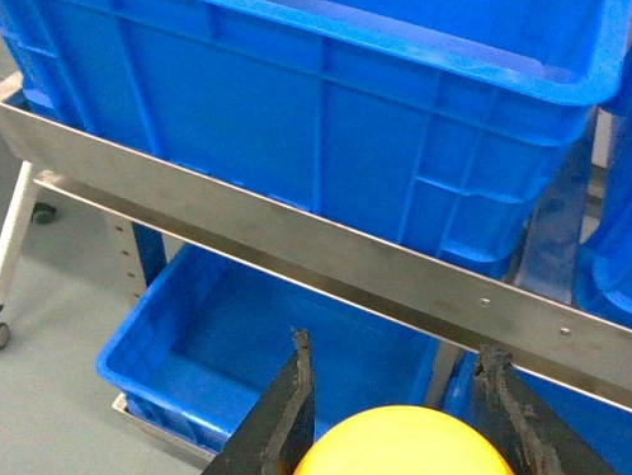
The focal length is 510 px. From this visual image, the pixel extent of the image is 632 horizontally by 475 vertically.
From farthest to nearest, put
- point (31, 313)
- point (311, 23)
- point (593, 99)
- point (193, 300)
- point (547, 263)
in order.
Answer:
point (31, 313) → point (193, 300) → point (547, 263) → point (311, 23) → point (593, 99)

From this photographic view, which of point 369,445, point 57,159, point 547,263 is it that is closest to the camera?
point 369,445

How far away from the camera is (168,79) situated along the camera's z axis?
336mm

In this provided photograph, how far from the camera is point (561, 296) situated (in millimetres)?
323

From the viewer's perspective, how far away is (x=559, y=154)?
0.859ft

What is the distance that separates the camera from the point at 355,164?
315mm

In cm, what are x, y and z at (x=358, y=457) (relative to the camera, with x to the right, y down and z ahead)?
(0.6, 3.1, 7.1)

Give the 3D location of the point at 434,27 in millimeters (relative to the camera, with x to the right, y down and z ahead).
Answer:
(129, -227, 547)

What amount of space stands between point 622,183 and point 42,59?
414mm

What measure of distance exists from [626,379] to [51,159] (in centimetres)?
49.5

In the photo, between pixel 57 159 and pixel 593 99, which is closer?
pixel 593 99

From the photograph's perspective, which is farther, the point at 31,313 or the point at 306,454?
the point at 31,313

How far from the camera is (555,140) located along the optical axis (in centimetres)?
24.8

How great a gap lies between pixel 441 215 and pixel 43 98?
324 mm

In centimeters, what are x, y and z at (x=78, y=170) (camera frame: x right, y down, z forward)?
(-20.5, -5.7, 45.2)

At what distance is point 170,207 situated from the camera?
430mm

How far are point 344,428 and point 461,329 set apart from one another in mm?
329

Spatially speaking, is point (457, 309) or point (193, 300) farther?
point (193, 300)

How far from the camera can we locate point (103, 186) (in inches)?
17.87

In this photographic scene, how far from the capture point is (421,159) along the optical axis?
0.944ft

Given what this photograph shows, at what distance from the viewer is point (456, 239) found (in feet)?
1.08

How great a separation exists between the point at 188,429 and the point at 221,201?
460 millimetres

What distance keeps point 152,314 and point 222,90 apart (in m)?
0.53
